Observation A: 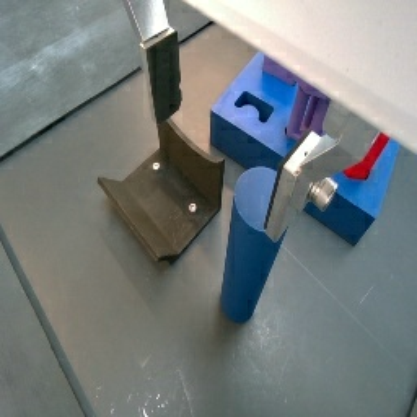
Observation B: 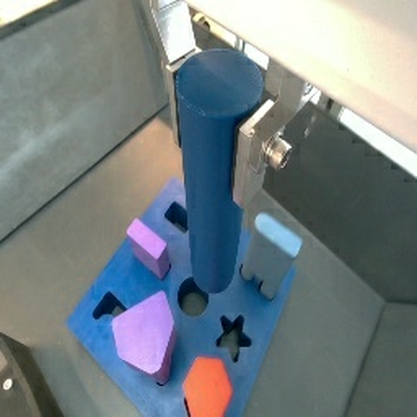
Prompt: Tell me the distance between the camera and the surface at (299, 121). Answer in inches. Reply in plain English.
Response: It's about 15.1 inches away.

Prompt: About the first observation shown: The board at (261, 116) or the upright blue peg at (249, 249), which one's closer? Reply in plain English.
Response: That would be the upright blue peg.

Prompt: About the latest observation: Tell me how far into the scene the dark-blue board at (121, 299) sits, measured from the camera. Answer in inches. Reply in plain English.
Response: It's 13.5 inches away.

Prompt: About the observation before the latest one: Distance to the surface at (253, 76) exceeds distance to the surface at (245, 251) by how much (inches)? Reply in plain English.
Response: 7.9 inches behind.

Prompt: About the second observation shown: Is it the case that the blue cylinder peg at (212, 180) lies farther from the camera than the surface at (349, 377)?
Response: No.

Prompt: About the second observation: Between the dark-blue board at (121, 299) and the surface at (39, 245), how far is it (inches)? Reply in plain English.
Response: approx 7.5 inches

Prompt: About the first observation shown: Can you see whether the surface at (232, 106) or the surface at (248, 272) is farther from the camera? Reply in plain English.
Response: The surface at (232, 106) is the farther one.

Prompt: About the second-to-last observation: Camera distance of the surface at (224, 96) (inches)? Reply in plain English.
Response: 14.5 inches or so.

